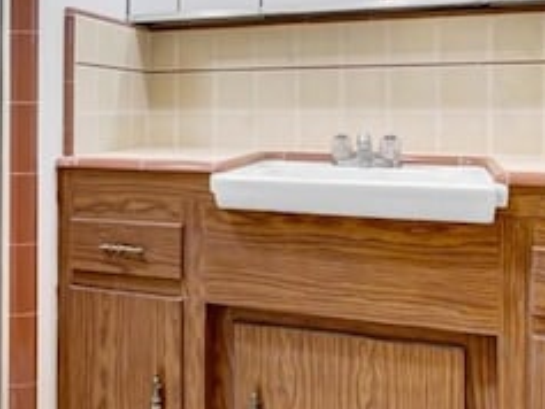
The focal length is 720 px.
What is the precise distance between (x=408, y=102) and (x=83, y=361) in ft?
3.42

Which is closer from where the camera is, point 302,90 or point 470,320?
point 470,320

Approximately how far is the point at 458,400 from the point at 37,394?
2.90ft

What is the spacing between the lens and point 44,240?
164 cm

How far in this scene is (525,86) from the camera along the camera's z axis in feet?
6.29

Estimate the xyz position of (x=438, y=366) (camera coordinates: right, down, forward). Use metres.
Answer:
(0.30, 0.30, 1.57)

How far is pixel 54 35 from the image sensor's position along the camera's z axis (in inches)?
62.7

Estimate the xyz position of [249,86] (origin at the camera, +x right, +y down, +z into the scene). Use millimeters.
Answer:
(-67, -337, 2055)

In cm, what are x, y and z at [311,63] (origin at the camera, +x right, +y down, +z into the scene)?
(10, -39, 201)

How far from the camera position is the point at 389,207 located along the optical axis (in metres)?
1.42

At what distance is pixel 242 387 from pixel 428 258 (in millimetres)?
486

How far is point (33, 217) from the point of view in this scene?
1603 millimetres

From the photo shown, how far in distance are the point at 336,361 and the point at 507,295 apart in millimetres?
351

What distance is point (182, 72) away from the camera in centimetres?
210

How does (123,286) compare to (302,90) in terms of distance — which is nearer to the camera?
(123,286)

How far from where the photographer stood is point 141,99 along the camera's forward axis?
2055 mm

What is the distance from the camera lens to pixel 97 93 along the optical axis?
178cm

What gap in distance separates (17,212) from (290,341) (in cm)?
66

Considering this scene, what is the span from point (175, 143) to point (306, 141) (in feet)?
1.24

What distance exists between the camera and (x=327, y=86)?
2004 millimetres

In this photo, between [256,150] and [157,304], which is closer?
[157,304]
